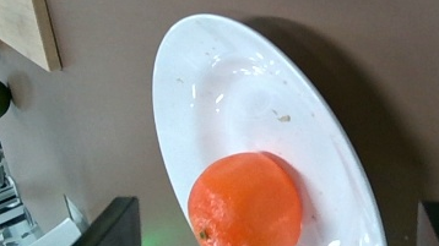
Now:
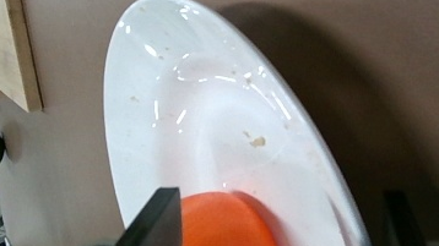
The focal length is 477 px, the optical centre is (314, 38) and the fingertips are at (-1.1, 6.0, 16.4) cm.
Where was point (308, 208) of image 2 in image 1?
[323, 166]
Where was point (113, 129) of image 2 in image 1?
[159, 101]
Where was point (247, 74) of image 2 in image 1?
[276, 71]
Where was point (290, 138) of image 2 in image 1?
[311, 118]
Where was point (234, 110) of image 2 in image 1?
[264, 94]
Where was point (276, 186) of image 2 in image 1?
[298, 150]
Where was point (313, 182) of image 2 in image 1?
[327, 150]
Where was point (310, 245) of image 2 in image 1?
[323, 191]
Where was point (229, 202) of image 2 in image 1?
[262, 161]
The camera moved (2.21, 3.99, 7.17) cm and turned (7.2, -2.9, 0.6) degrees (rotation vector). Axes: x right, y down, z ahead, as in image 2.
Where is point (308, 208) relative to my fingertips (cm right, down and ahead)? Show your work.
In image 1: (323, 166)
Lens distortion: small
Corrected for the turn = (323, 166) rotated by (-7.2, 2.9, -0.6) degrees = (350, 233)
Parallax in x = 350 - 308 = 42 px
Pixels from centre = 350 - 314 = 36 px
Depth = (focal length * move right - pixels from centre * move ahead) / parallax = (477 * 2.21 - 36 * 7.17) / 42 = (1054.17 - 258.12) / 42 = 796.05 / 42 = 19.0 cm
Right of the camera = (x - centre x) * depth / focal length = (308 - 314) * 19.0 / 477 = -0.2 cm
Down from the camera = (y - centre y) * depth / focal length = (208 - 38) * 19.0 / 477 = 6.8 cm
Offset = (right, down, depth) - fingertips = (-0.2, 6.8, 19.0) - (-1.1, 6.0, 16.4) = (0.9, 0.8, 2.6) cm
Between the fingers? no
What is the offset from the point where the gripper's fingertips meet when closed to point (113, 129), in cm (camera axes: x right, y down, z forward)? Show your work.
In image 1: (159, 101)
Lens distortion: small
Corrected for the turn = (159, 101) rotated by (-7.2, 2.9, -0.6) degrees = (183, 163)
Parallax in x = 183 - 113 = 70 px
Pixels from centre = 183 - 314 = -131 px
Depth = (focal length * move right - pixels from centre * move ahead) / parallax = (477 * 2.21 - (-131) * 7.17) / 70 = (1054.17 - (-939.27)) / 70 = 1993.44 / 70 = 28.5 cm
Right of the camera = (x - centre x) * depth / focal length = (113 - 314) * 28.5 / 477 = -12.0 cm
Down from the camera = (y - centre y) * depth / focal length = (129 - 38) * 28.5 / 477 = 5.4 cm
Offset = (right, down, depth) - fingertips = (-12.0, 5.4, 28.5) - (-1.1, 6.0, 16.4) = (-10.9, -0.6, 12.1) cm
Between the fingers? no
